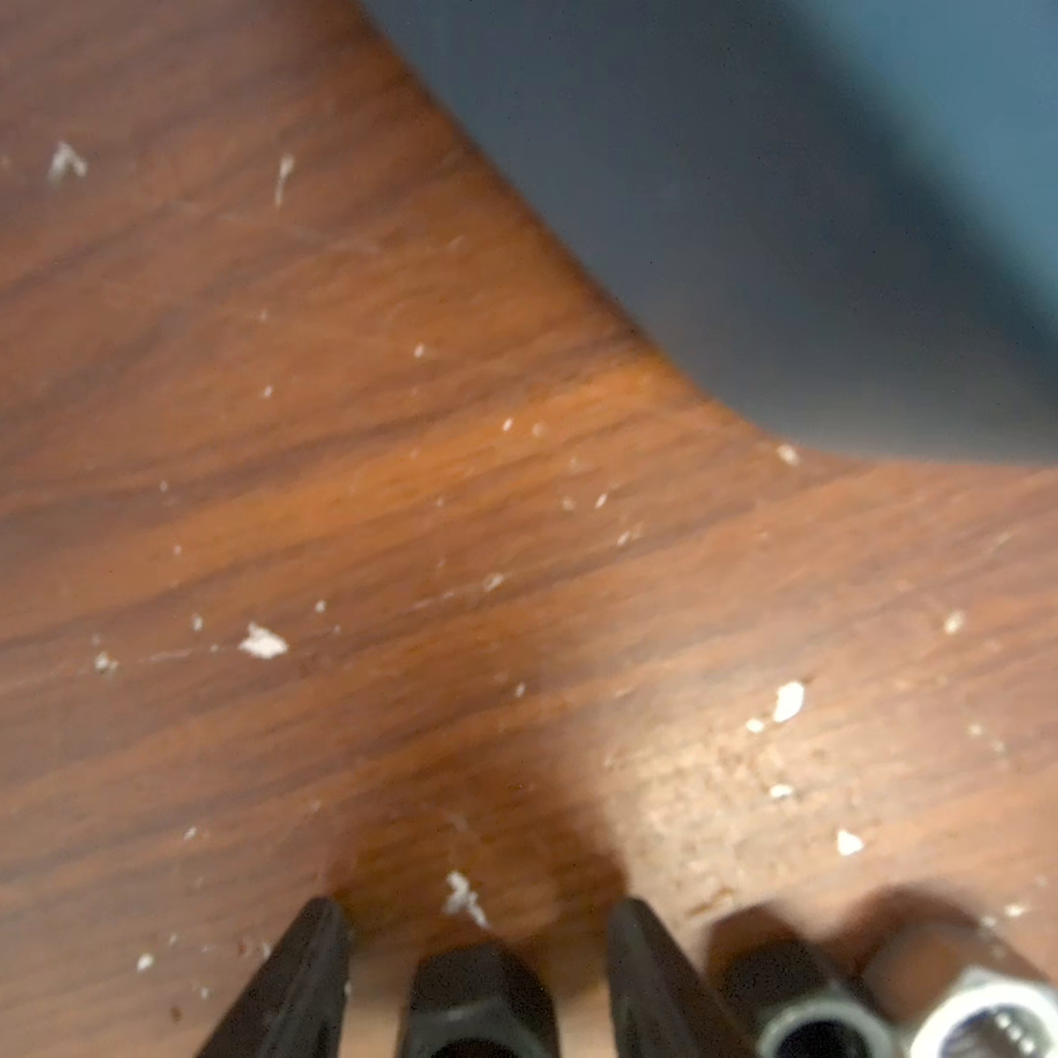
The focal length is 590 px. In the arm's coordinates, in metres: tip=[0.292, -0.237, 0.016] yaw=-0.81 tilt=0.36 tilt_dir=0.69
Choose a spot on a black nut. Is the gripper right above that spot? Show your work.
Black nut: at (478, 1002)
Where the gripper would land: (469, 913)
Gap right in the picture ~ 0.001 m
Gap up in the picture ~ -0.005 m
Picture right, in the arm's axes = (cos(yaw), sin(yaw)) = (cos(-0.81), sin(-0.81)) = (0.689, -0.724)
Picture up, in the arm's axes = (-sin(yaw), cos(yaw)) = (0.724, 0.689)
Move = gap right * picture right + gap up * picture up = 0.001 * (0.689, -0.724) + (-0.005) * (0.724, 0.689) = (-0.003, -0.004) m
Target = tip + move = (0.292, -0.237) + (-0.003, -0.004) = (0.289, -0.241) m
Distance to move = sqrt((-0.003)**2 + (-0.004)**2) = 0.005 m
Lined up (within 0.02 m)? 0.005 < 0.02, so yes
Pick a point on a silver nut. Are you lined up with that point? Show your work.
Silver nut: at (986, 1007)
Where the gripper would land: (469, 913)
Gap right in the picture ~ 0.078 m
Gap up in the picture ~ -0.009 m
Picture right, in the arm's axes = (cos(yaw), sin(yaw)) = (cos(-0.81), sin(-0.81)) = (0.689, -0.724)
Picture up, in the arm's axes = (-sin(yaw), cos(yaw)) = (0.724, 0.689)
Move = gap right * picture right + gap up * picture up = 0.078 * (0.689, -0.724) + (-0.009) * (0.724, 0.689) = (0.047, -0.063) m
Target = tip + move = (0.292, -0.237) + (0.047, -0.063) = (0.339, -0.300) m
Distance to move = sqrt(0.047**2 + (-0.063)**2) = 0.079 m
Lined up (within 0.02 m)? 0.079 >= 0.02, so no
